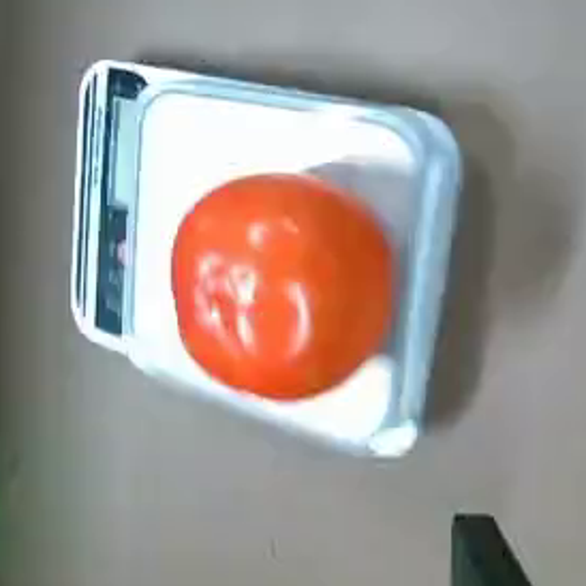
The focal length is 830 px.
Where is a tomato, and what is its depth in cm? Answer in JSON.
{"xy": [285, 268], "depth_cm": 28.0}
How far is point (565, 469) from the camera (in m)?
0.336
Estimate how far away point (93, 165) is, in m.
0.420
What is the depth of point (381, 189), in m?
0.321
